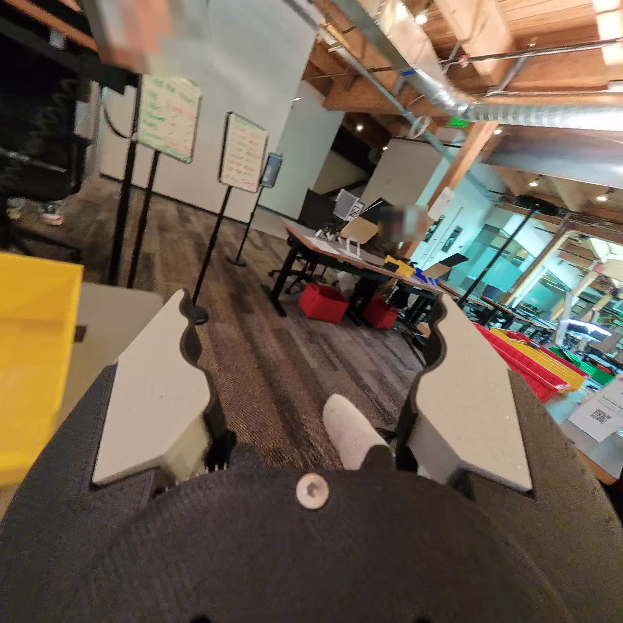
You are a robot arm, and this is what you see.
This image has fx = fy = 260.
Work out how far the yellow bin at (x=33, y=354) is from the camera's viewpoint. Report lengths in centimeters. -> Roughly 37.0 cm
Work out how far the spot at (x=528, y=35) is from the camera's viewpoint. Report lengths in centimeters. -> Roughly 287.6 cm
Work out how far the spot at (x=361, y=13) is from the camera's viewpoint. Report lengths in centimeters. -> Roughly 248.8 cm
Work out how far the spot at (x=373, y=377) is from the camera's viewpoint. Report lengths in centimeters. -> Roughly 219.0 cm
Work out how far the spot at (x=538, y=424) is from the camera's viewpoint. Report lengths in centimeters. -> Roughly 6.6 cm
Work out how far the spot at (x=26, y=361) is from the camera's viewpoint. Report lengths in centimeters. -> Roughly 35.7 cm
